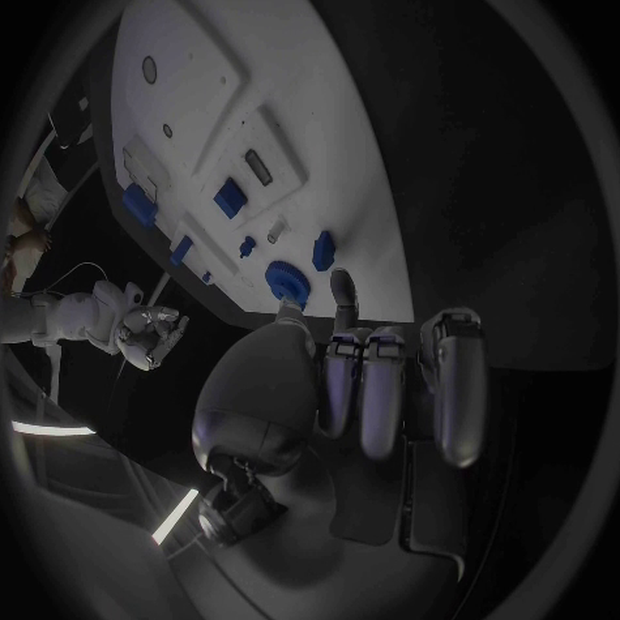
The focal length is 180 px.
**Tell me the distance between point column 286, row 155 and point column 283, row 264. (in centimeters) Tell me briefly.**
approx 12.9 centimeters

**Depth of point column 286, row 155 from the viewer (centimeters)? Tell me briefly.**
Depth: 10.2 centimeters.

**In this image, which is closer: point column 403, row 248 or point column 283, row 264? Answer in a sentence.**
That would be point column 403, row 248.

